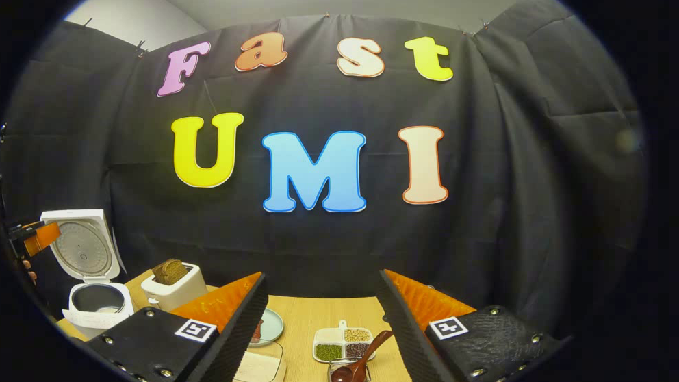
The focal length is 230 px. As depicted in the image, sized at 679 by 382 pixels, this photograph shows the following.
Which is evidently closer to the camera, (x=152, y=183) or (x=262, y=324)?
(x=262, y=324)

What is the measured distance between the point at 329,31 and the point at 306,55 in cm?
20.1

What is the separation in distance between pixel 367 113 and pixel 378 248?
1.736 feet

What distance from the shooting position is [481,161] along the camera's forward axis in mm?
712

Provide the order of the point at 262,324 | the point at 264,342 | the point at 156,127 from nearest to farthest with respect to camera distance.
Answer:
the point at 264,342 < the point at 262,324 < the point at 156,127

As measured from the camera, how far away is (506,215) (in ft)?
2.200

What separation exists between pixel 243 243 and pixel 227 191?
21.6 centimetres

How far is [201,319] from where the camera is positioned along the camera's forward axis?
0.226 ft

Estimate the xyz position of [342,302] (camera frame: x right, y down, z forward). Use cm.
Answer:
(1.8, 42.2, 64.7)

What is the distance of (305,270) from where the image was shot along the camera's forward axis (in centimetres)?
71.6

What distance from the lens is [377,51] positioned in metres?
0.724

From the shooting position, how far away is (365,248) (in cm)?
72.4

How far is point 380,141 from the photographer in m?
0.725

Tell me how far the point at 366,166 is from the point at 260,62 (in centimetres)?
61.5

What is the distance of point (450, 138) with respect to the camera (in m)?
0.734

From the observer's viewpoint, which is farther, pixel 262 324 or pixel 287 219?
pixel 287 219

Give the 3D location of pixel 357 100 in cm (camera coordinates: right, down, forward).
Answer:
(7.0, -36.2, 71.9)
